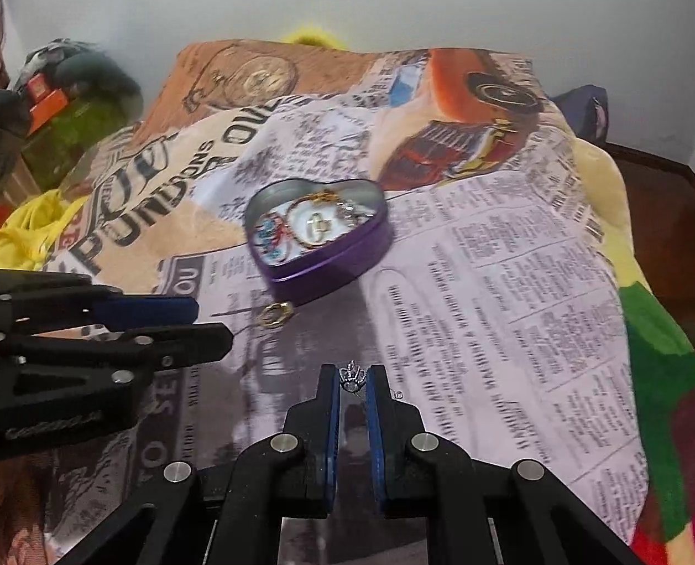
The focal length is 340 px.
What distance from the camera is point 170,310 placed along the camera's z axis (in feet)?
0.527

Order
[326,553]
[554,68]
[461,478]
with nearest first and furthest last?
[461,478] < [326,553] < [554,68]

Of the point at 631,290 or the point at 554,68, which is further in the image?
the point at 554,68

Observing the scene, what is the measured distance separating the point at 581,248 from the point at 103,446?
0.325 meters

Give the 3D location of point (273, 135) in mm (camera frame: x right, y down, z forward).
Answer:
(-72, -145, 311)

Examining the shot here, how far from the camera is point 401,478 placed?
0.227 feet

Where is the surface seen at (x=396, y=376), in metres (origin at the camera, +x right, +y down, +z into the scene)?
(0.024, 0.045, 0.160)

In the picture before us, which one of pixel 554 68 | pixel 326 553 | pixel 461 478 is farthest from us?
pixel 554 68

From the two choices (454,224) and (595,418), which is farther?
(454,224)

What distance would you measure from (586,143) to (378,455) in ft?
1.686

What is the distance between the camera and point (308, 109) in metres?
0.339

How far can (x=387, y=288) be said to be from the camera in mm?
206

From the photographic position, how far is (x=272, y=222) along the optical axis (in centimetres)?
23.1

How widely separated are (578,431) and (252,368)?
6.66 inches

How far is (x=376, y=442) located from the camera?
81 millimetres

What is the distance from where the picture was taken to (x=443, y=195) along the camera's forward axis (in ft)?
0.846

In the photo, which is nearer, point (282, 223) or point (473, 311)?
point (473, 311)

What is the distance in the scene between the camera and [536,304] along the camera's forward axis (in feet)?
0.585

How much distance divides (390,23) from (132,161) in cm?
116.2

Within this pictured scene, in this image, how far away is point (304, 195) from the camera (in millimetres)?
246

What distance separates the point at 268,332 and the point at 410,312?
0.082 metres

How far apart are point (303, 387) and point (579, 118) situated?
135.6 centimetres

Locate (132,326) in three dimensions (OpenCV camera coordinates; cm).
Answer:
(-10.8, 2.1, 14.6)
